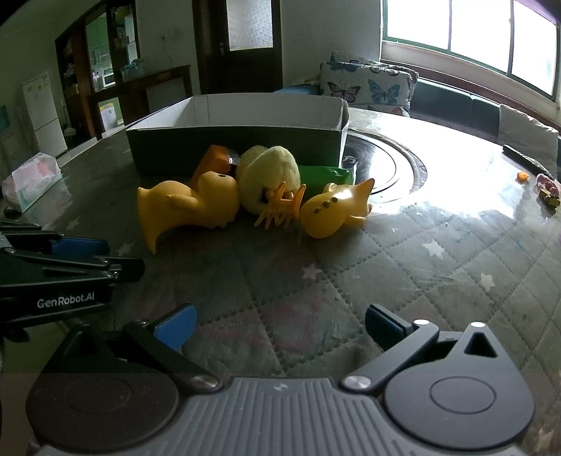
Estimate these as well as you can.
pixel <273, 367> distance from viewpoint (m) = 0.140
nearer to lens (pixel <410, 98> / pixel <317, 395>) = pixel <317, 395>
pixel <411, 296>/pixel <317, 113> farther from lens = pixel <317, 113>
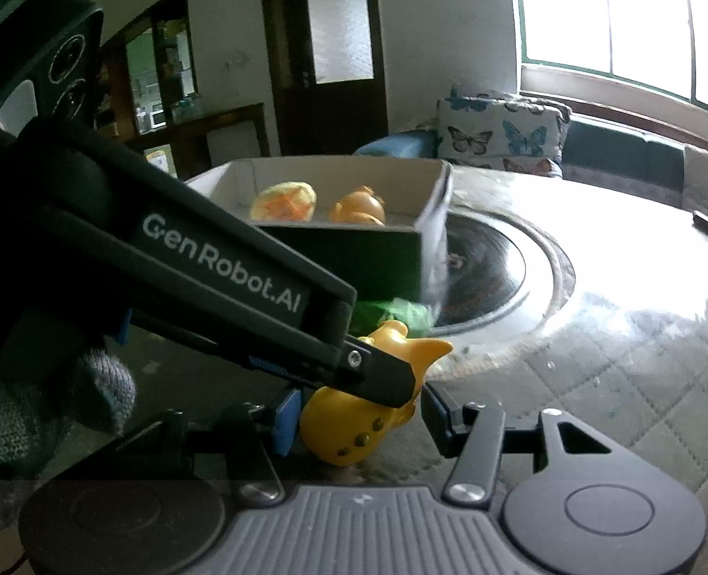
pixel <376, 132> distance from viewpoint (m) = 2.207
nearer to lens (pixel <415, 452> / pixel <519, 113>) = pixel <415, 452>
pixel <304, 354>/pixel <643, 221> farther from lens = pixel <643, 221>
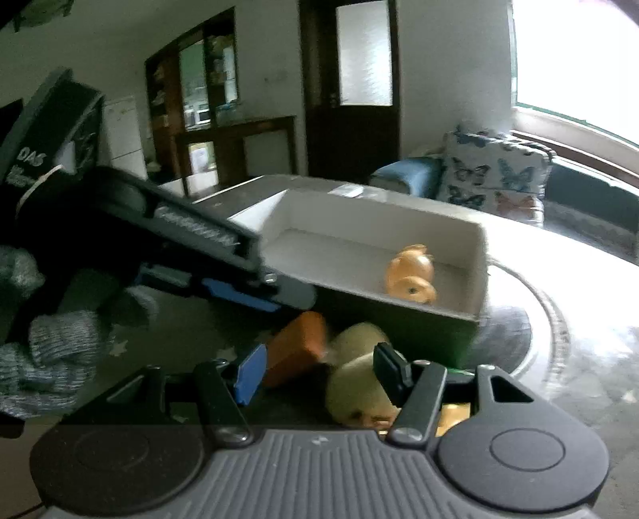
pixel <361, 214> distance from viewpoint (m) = 0.392
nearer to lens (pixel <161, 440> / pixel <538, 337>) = pixel <161, 440>
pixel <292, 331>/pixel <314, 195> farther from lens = pixel <314, 195>
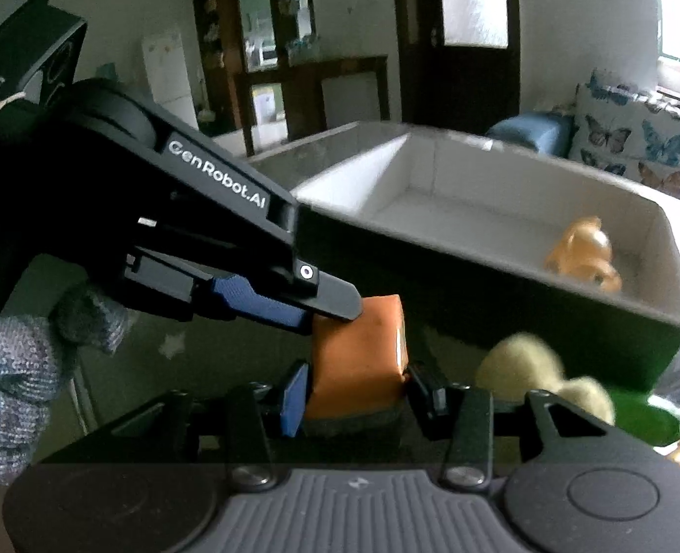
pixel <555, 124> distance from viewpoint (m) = 1.210
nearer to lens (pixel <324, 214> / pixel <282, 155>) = pixel <324, 214>
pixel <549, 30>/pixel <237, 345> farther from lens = pixel <549, 30>
